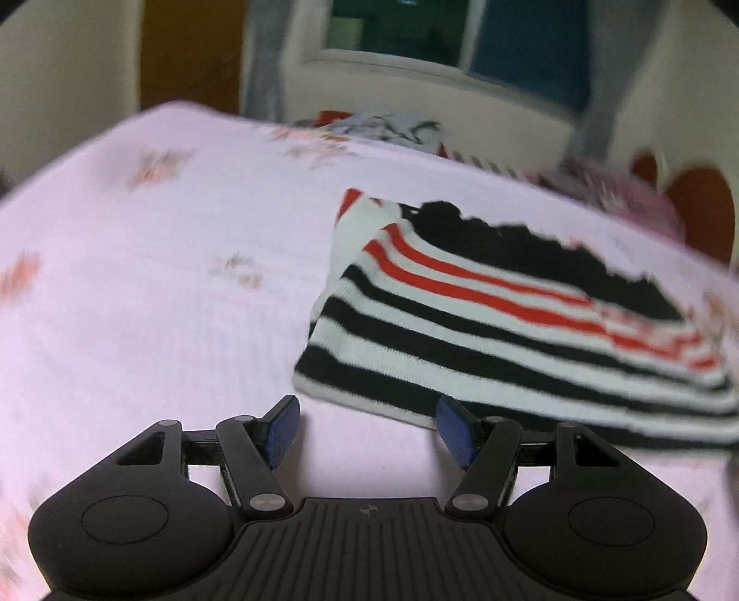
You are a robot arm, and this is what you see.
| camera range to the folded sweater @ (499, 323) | 24.8 centimetres |
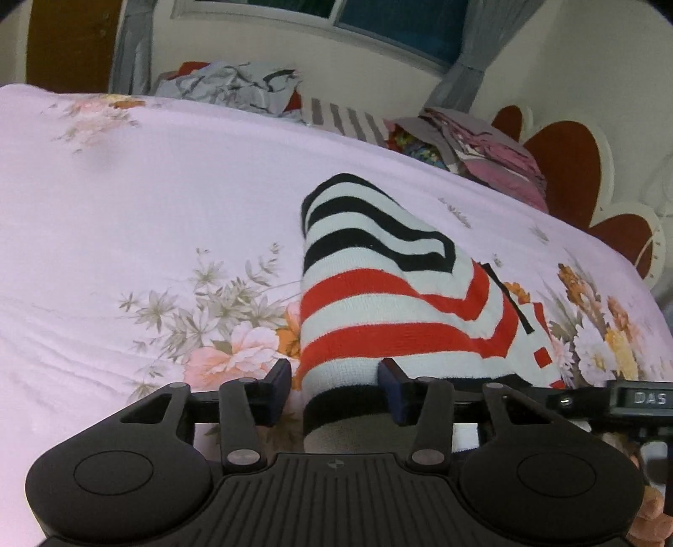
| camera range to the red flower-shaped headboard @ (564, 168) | 111.5 centimetres |
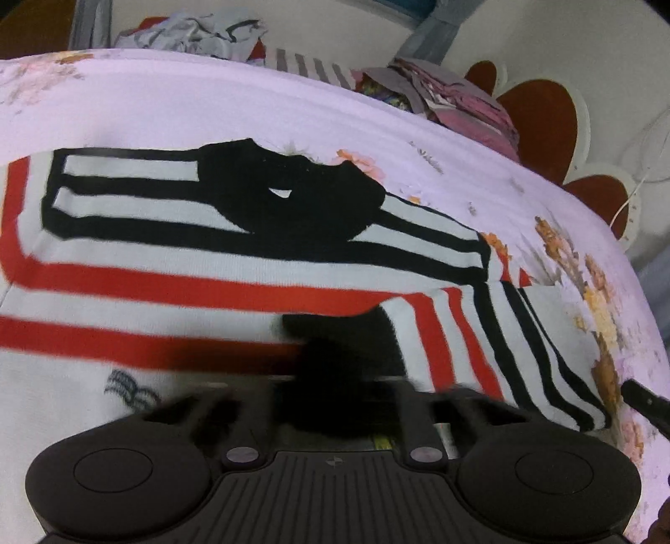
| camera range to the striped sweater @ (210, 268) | 17.0 centimetres |
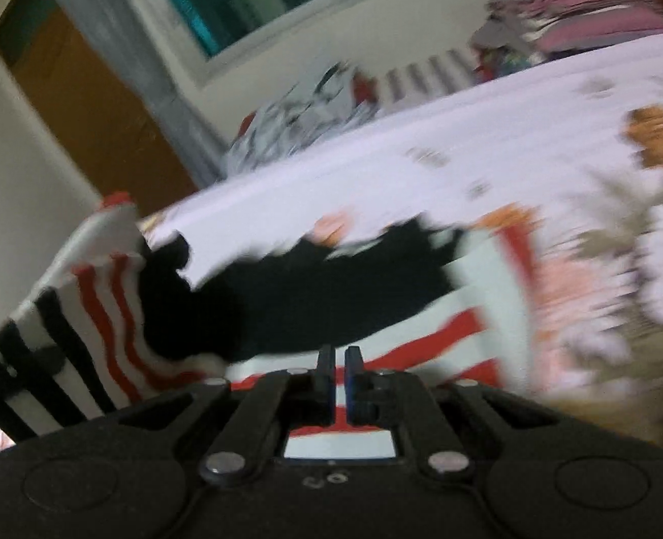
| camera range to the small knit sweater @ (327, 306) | 29.4 centimetres |
